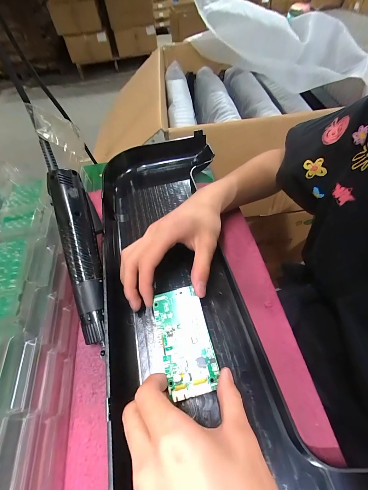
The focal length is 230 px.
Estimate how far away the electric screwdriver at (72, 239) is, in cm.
25.4
